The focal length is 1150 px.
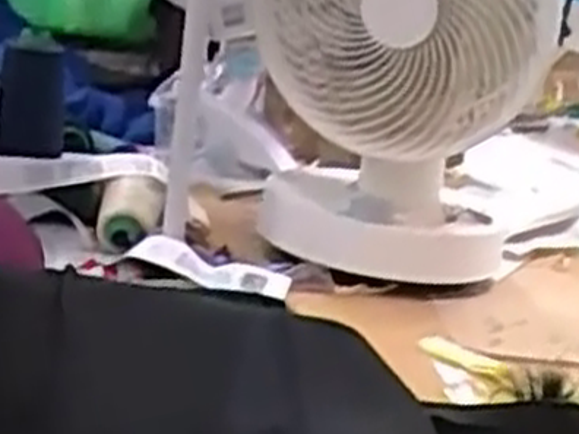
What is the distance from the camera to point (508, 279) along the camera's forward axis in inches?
35.09

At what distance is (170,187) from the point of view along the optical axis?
2.899ft

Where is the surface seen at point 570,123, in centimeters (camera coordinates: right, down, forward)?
(39.1, -13.1, 157.9)

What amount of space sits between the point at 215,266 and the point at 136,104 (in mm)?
698

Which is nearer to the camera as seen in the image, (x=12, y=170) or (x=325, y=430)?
(x=325, y=430)

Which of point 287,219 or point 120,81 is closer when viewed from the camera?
point 287,219

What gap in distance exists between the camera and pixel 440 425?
1.866ft

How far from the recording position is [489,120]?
81.3cm

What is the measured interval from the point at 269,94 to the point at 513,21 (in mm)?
554

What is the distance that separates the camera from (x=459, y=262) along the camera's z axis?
879 mm

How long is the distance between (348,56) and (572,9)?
606 millimetres

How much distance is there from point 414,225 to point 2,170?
318 millimetres

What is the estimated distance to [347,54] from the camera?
81.2cm

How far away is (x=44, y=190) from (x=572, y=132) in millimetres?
866

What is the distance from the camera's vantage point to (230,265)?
816 millimetres

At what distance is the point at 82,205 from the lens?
3.040 ft

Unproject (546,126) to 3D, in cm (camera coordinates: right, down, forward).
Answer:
(34.8, -12.4, 154.4)

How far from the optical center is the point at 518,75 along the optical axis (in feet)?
2.58

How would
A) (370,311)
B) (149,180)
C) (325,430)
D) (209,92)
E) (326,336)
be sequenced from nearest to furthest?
1. (325,430)
2. (326,336)
3. (370,311)
4. (149,180)
5. (209,92)

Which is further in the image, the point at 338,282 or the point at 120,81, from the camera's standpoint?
the point at 120,81

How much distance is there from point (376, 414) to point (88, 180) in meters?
0.52

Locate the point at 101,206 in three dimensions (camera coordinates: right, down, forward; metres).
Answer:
(-0.145, -0.008, 0.915)

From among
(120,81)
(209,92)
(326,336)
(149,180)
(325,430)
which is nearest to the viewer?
(325,430)
